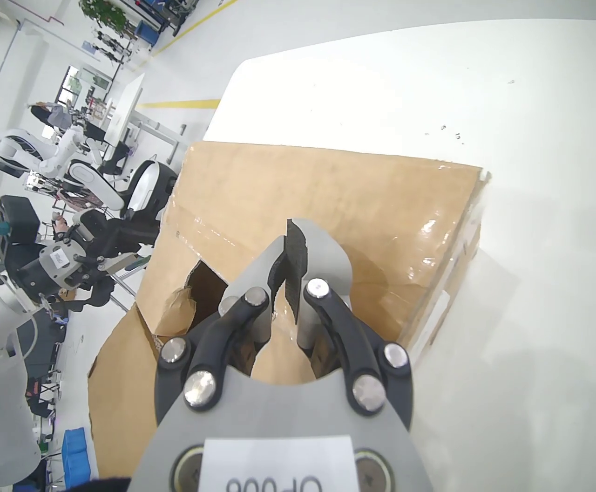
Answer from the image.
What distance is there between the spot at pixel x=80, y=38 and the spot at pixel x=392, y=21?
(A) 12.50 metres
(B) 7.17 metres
B
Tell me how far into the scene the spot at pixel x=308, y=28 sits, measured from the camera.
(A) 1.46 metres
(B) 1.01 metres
A
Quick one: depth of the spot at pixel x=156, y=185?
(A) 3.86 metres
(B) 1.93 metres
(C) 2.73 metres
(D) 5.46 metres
B
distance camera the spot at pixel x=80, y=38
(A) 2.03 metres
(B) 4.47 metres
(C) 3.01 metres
B
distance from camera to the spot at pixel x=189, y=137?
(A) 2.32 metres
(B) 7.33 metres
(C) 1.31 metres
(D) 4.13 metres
A
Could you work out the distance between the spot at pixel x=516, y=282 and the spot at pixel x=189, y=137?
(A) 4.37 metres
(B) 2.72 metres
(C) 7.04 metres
B
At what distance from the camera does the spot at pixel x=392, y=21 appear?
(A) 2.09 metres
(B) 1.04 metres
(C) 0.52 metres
B
